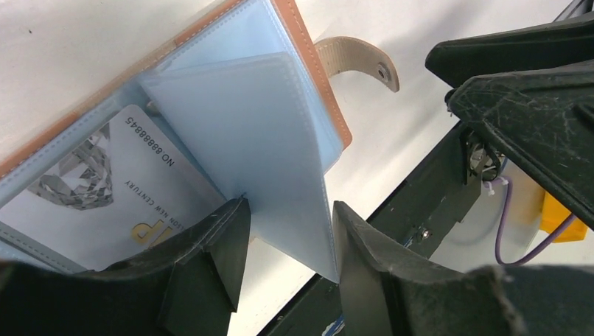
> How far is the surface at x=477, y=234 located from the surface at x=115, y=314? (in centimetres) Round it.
50 centimeters
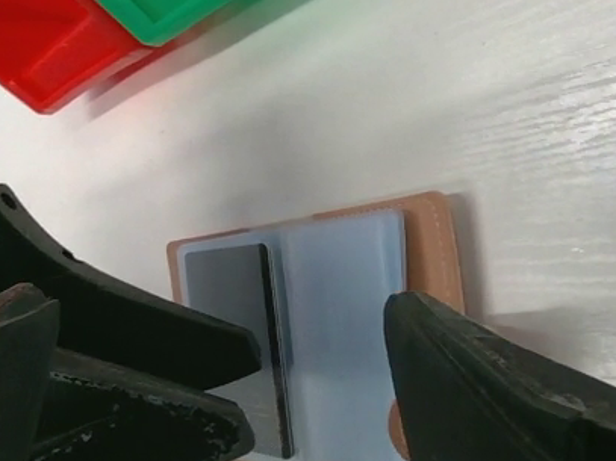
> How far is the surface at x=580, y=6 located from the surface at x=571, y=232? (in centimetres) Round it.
6 centimeters
